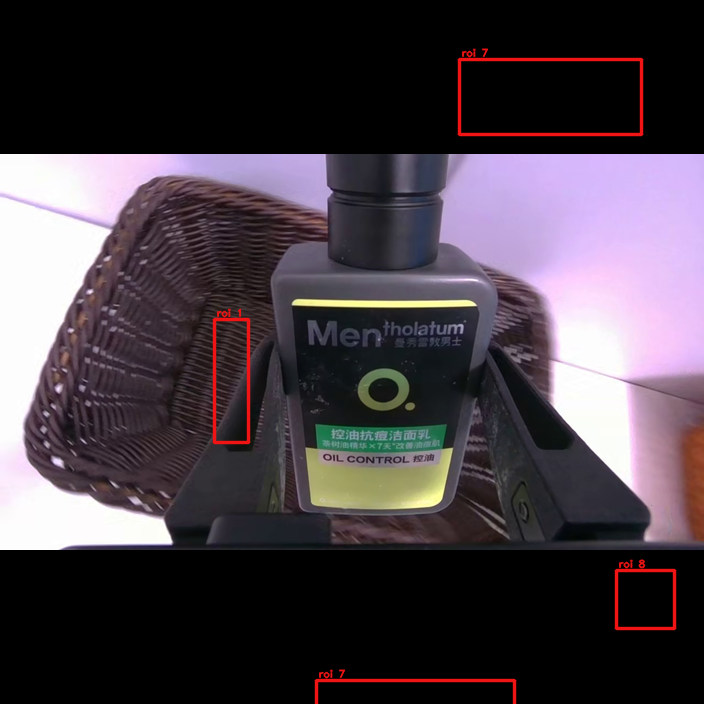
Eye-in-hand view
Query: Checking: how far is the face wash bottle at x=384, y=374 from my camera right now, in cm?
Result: 11.5 centimeters
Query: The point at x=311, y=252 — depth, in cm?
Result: 12.5 centimeters
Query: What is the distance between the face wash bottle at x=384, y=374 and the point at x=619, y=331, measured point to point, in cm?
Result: 28.9 centimeters
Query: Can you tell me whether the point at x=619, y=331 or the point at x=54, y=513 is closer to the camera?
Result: the point at x=54, y=513
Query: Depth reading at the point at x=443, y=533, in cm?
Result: 21.2 centimeters
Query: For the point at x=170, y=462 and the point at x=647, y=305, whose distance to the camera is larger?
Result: the point at x=647, y=305
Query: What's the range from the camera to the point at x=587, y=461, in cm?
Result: 8.1 centimeters
